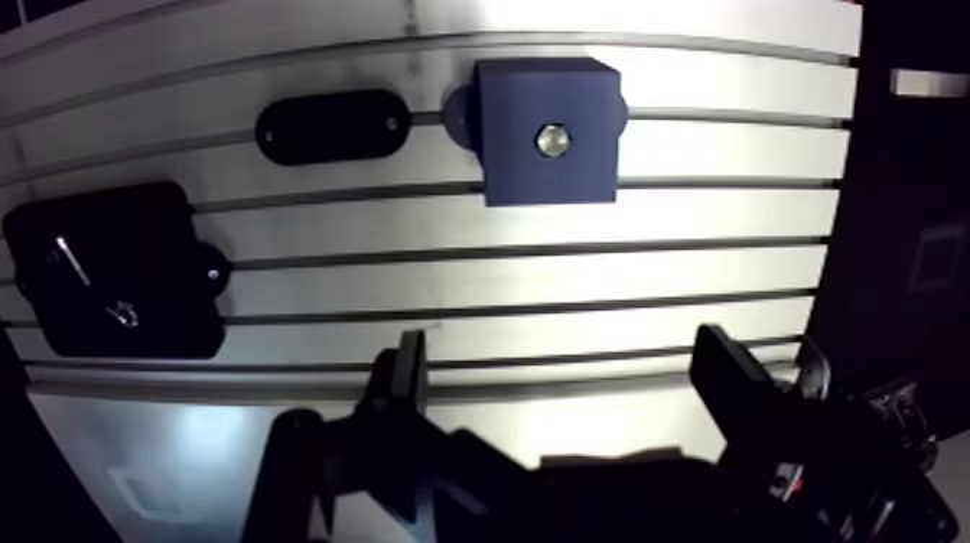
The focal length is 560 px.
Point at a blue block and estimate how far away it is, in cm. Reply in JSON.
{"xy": [540, 93], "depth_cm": 27.5}
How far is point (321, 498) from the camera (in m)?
0.101
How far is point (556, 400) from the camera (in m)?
0.454
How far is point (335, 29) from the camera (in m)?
0.318
